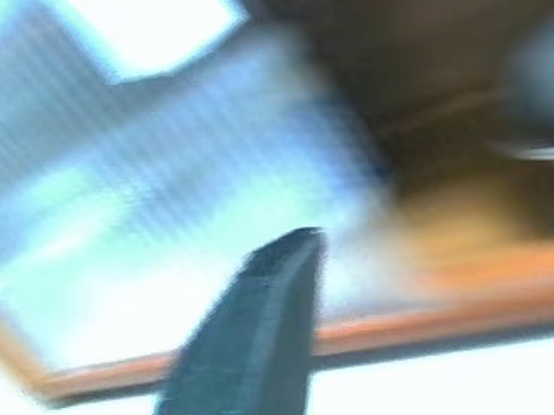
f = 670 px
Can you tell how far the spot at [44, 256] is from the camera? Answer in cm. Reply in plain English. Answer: The spot at [44, 256] has a depth from the camera of 31.1cm.
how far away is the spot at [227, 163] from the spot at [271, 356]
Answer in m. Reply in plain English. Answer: The straight-line distance between the spot at [271, 356] and the spot at [227, 163] is 0.154m.
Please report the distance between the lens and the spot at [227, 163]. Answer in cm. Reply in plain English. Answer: The camera sees the spot at [227, 163] at a depth of 23.1cm.
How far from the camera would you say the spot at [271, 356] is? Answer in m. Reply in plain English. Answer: Along the camera's viewing axis, the spot at [271, 356] is 0.082m out.
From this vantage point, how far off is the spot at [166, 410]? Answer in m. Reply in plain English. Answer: Along the camera's viewing axis, the spot at [166, 410] is 0.075m out.
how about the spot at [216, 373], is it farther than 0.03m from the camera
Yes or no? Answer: yes
